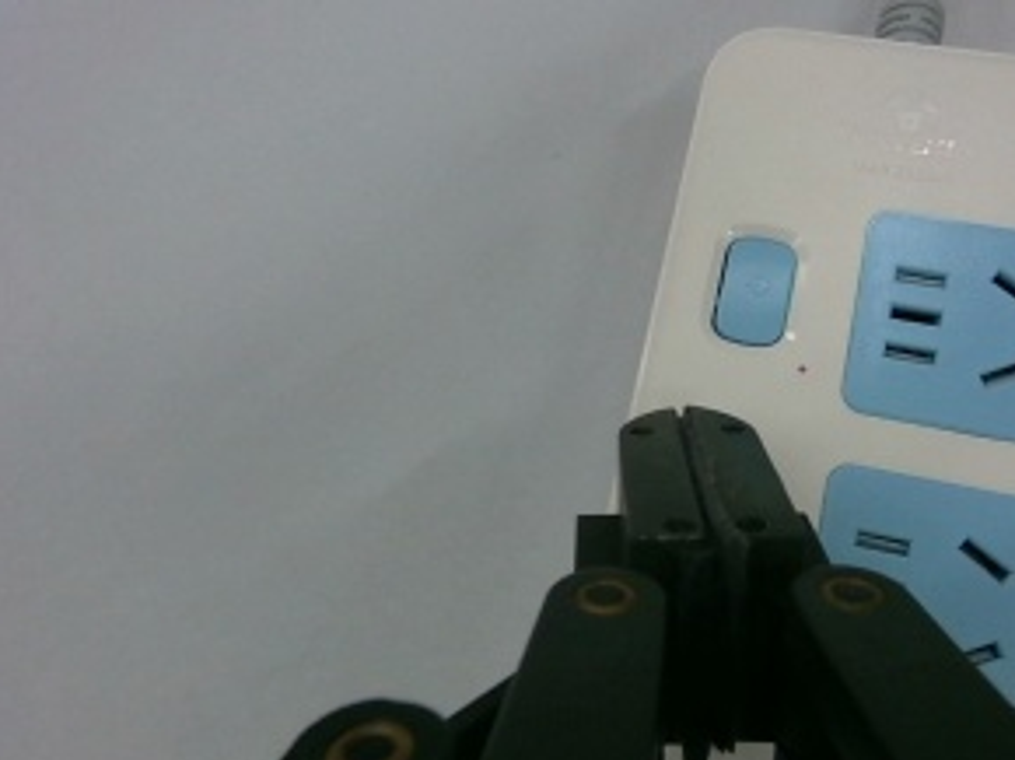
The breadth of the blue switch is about 1.2 cm.
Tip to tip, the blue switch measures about 1.8 cm.
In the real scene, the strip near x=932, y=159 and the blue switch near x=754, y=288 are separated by 3.7 cm, point to point.
